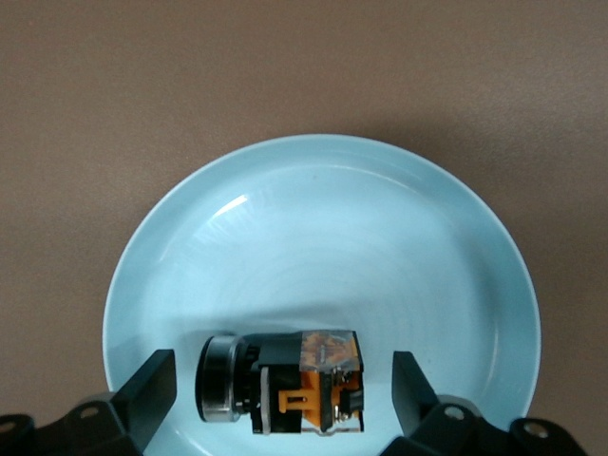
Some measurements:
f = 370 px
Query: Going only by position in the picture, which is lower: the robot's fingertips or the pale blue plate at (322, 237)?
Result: The robot's fingertips
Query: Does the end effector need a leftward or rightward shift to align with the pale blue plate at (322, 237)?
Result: Right
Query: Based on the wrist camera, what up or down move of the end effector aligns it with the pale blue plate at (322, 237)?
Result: Up: 6.0 centimetres
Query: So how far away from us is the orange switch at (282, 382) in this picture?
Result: 14.3 centimetres
